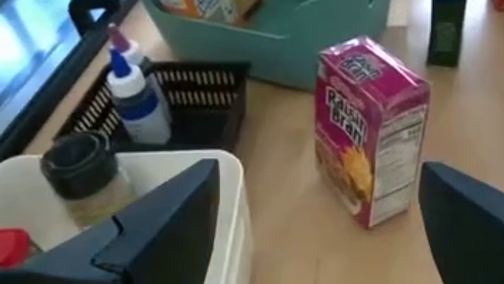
Input: What would the pink box measure tip to tip?
(A) 13.3 centimetres
(B) 32.0 centimetres
(C) 20.6 centimetres
(D) 8.6 centimetres
Output: A
Input: What's the range from the camera to the pink box?
(A) 28.5 centimetres
(B) 19.5 centimetres
Output: A
